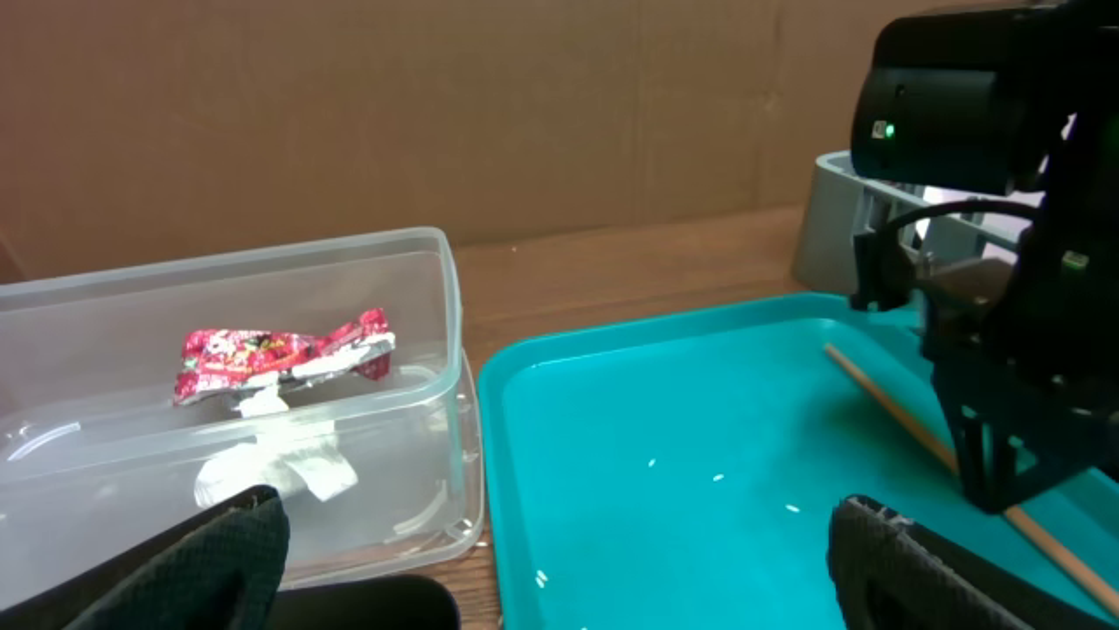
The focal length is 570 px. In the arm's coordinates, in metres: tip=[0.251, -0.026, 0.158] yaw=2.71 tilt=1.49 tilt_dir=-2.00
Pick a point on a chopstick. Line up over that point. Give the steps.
Chopstick: pixel (1039, 536)
Spot straight below the gripper: below the image
Error right in the image ≈ 0.221 m
Error up in the image ≈ 0.114 m
Image right, in the arm's axes = (cos(yaw), sin(yaw)) = (cos(2.71), sin(2.71)) = (-0.908, 0.418)
Image up, in the arm's axes = (-sin(yaw), cos(yaw)) = (-0.418, -0.908)
Move = error right × image right + error up × image up = 0.221 × (-0.908, 0.418) + 0.114 × (-0.418, -0.908) = (-0.248, -0.011) m
Goal = tip + move = (0.251, -0.026) + (-0.248, -0.011) = (0.003, -0.037) m
Distance to move = √((-0.248)² + (-0.011)²) = 0.248 m
Lined up to begin with (within 0.02 m)? 0.248 ≥ 0.02, so no
